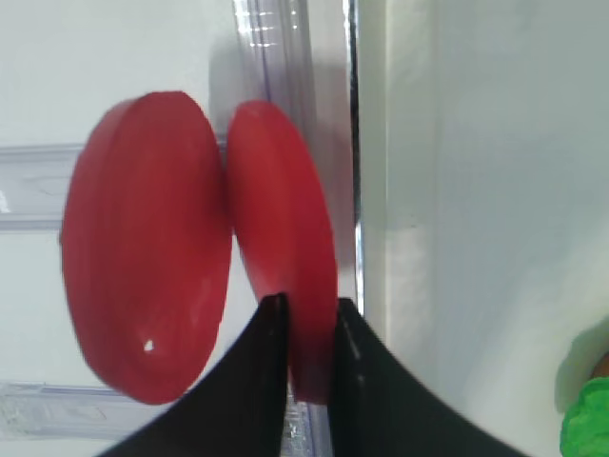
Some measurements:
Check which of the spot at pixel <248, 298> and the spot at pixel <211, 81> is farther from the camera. The spot at pixel <248, 298>.
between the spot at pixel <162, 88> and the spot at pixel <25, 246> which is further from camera I think the spot at pixel <25, 246>.
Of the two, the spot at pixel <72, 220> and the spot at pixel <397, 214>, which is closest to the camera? The spot at pixel <72, 220> is the nearer one.
